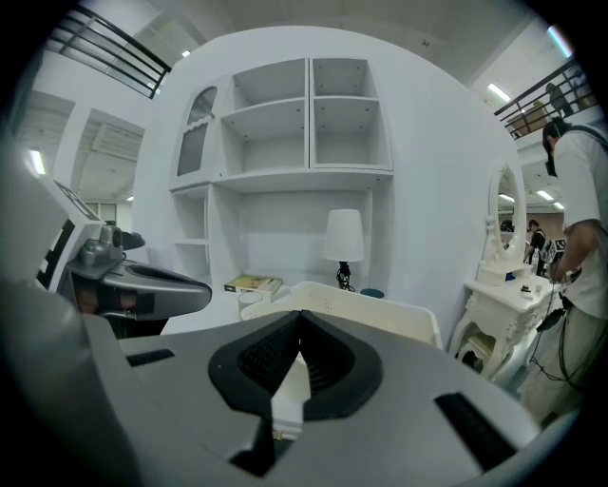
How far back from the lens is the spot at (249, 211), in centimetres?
76.4
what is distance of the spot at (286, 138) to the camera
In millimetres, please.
681
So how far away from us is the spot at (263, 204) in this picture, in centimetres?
74.9
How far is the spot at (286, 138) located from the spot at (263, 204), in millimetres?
389
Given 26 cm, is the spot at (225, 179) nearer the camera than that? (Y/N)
N
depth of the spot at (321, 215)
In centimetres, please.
71.3
